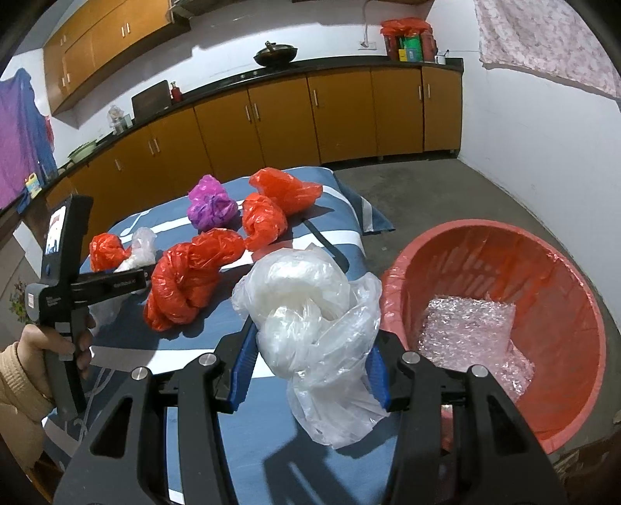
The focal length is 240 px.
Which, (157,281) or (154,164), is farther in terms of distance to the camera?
(154,164)

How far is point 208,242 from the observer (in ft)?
0.687

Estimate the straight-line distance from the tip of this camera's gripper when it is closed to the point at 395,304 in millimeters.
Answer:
83

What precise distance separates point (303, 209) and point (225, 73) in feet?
6.410

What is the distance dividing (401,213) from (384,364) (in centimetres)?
116.8

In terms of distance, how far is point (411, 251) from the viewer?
22.5cm

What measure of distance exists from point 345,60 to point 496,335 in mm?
2106

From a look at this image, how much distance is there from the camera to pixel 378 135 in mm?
1463

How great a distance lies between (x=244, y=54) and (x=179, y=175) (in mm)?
1119

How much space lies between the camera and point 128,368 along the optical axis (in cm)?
16.4

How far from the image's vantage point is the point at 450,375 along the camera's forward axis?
65 millimetres

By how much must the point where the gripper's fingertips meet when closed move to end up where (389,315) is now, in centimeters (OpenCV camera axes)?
(5.9, 1.1, 4.4)

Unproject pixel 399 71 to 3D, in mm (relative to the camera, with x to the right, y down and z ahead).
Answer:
(580, -1184, 1150)

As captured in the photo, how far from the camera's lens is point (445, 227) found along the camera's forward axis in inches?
9.75

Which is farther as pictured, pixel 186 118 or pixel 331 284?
pixel 186 118

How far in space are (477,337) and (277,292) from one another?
0.265 meters

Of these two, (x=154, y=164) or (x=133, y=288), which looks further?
(x=154, y=164)

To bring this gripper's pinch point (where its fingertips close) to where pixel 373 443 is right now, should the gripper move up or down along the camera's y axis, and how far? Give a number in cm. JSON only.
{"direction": "down", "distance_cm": 7.7}

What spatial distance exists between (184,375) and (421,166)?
180.4 centimetres

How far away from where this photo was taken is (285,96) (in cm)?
125.0

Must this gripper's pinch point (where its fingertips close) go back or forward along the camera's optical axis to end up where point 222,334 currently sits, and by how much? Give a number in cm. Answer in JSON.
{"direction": "forward", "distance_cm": 5.8}

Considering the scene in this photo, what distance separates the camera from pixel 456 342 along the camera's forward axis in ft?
0.786

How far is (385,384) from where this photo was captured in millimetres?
65

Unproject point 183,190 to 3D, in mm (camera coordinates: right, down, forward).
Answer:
(-958, -468, 1567)

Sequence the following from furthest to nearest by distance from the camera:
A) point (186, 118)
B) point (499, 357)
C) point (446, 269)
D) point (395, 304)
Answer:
point (186, 118)
point (446, 269)
point (499, 357)
point (395, 304)

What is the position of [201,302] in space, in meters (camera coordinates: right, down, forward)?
(-0.103, 0.046, 0.207)

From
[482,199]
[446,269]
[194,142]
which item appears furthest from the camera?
[194,142]
